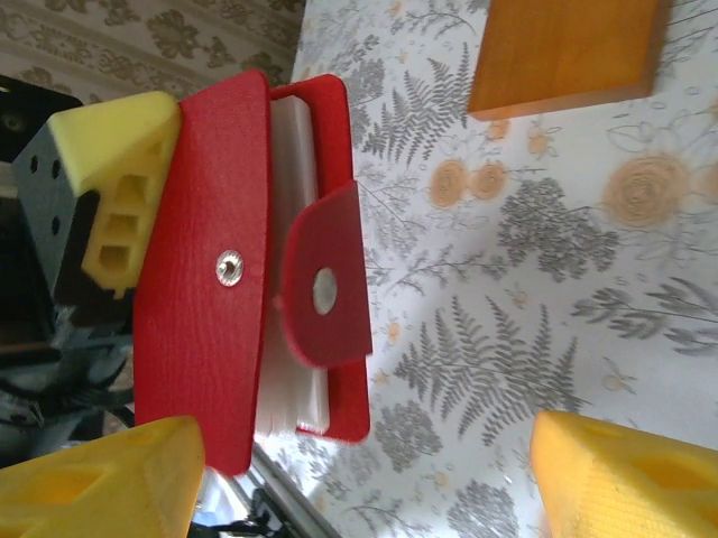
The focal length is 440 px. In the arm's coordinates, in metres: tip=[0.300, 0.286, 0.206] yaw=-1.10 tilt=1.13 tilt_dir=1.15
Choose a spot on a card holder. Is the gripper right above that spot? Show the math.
Card holder: at (208, 336)
Spot straight below the gripper: (695, 422)
Gap right in the picture ≈ -0.044 m
Gap up in the picture ≈ 0.026 m
Picture right, in the arm's axes = (cos(yaw), sin(yaw)) = (cos(-1.10), sin(-1.10)) = (0.454, -0.891)
Picture up, in the arm's axes = (-sin(yaw), cos(yaw)) = (0.891, 0.454)
Move = gap right × picture right + gap up × picture up = -0.044 × (0.454, -0.891) + 0.026 × (0.891, 0.454) = (0.003, 0.051) m
New position = tip + move = (0.300, 0.286) + (0.003, 0.051) = (0.303, 0.337) m
Length of the move = √(0.003² + 0.051²) = 0.051 m
Lined up (within 0.02 m)? 0.051 ≥ 0.02, so no
